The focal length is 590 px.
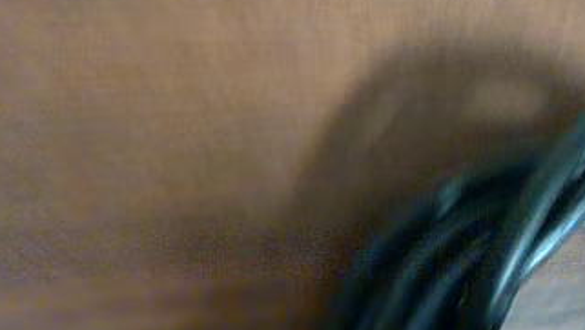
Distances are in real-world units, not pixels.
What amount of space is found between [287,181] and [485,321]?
50mm

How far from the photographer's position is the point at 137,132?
0.12m

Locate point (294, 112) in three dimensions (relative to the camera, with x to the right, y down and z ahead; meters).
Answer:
(0.001, -0.011, 0.130)

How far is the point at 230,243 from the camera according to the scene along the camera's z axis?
123 mm

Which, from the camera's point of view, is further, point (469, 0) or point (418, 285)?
point (469, 0)

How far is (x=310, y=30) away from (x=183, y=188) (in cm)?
4.4

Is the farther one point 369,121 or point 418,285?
point 369,121

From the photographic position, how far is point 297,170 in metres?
0.13

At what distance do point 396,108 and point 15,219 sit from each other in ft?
0.26

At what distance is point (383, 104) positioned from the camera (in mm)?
133

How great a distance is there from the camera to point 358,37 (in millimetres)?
135

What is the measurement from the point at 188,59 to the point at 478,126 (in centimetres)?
6.6

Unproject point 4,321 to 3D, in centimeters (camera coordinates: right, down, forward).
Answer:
(-5.1, 2.8, 11.5)

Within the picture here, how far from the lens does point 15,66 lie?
12.2 centimetres

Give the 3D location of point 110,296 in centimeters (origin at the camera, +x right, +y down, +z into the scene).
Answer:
(-3.4, 2.5, 11.9)

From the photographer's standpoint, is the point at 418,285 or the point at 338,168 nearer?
the point at 418,285

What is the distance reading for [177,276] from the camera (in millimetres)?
121

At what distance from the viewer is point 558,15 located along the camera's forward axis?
0.475 ft

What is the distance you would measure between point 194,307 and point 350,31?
6.8cm

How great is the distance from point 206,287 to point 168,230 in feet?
0.04

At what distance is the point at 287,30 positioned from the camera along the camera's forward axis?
0.433 feet
